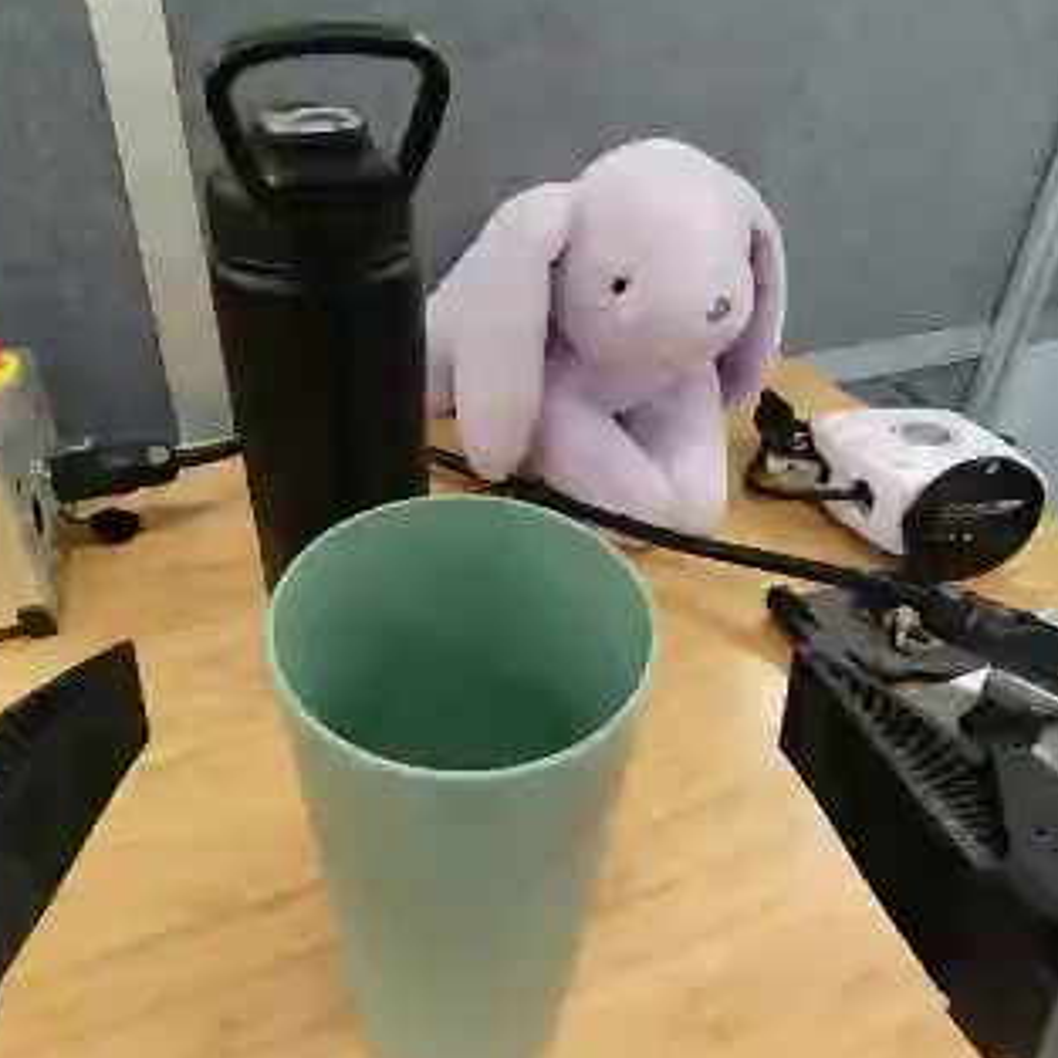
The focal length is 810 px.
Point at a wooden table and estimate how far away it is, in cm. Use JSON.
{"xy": [201, 1022], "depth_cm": 25.7}
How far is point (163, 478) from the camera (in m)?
0.444
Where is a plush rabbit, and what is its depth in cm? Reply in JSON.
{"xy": [637, 329], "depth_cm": 41.0}
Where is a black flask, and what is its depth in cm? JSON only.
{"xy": [322, 343], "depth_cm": 25.2}
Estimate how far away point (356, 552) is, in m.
0.210
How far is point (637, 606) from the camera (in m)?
0.187
